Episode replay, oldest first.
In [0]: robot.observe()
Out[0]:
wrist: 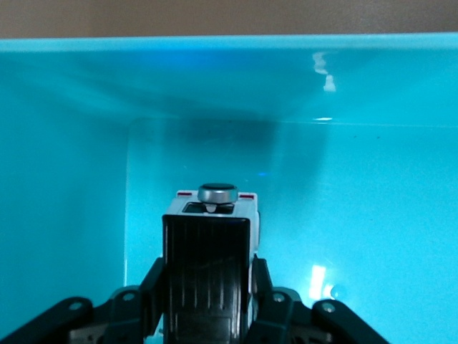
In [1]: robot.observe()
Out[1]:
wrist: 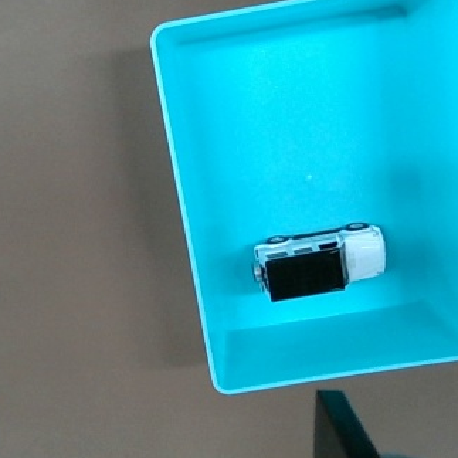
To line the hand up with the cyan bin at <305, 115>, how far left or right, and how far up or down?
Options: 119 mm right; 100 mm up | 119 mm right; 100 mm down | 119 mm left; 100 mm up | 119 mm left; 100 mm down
119 mm right; 100 mm up
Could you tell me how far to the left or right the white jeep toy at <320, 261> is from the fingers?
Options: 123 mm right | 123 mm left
123 mm right
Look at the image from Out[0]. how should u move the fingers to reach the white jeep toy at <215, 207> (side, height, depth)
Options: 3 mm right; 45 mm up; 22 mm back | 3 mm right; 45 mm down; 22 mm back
3 mm right; 45 mm up; 22 mm back
